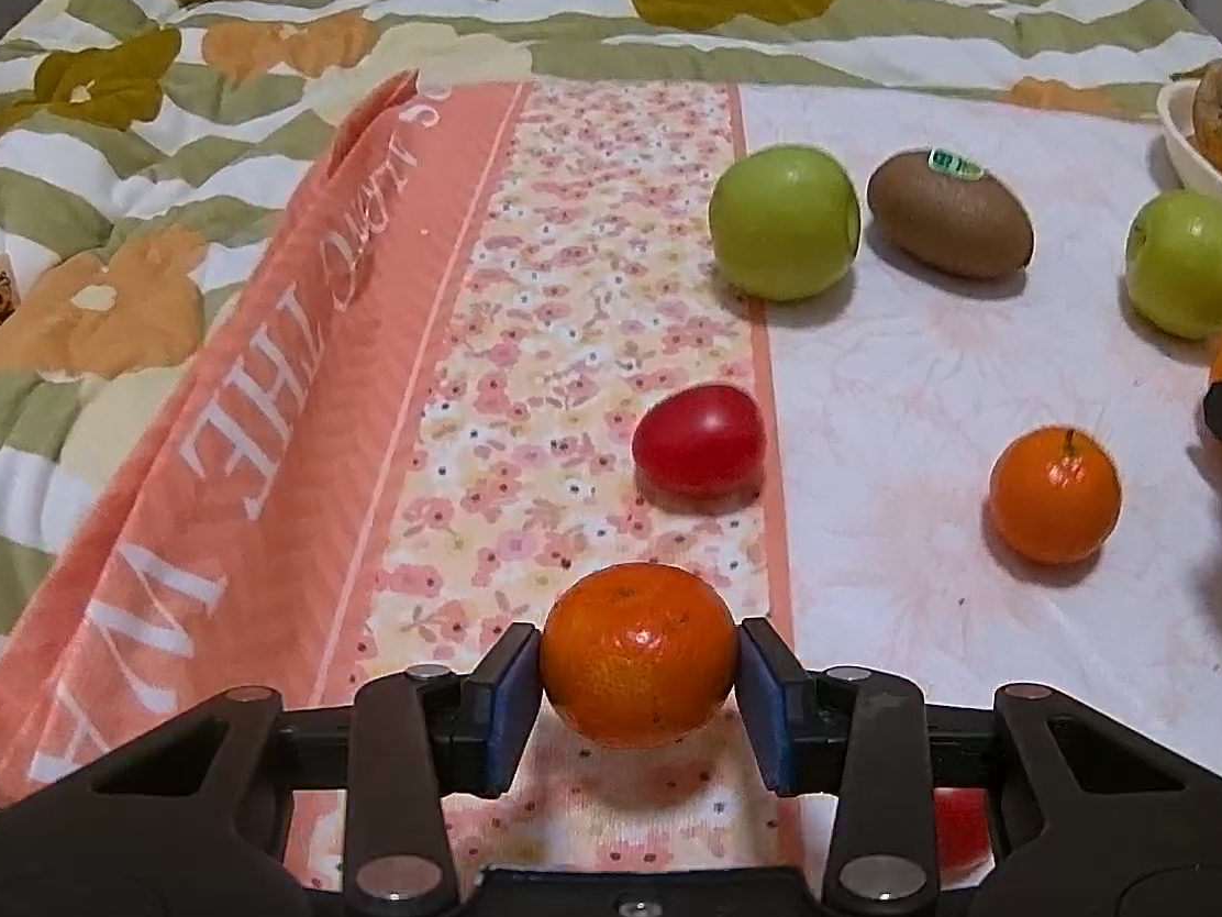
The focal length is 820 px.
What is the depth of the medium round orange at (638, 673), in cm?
15.2
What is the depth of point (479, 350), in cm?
26.9
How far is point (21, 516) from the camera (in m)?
0.471
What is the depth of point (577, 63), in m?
0.793
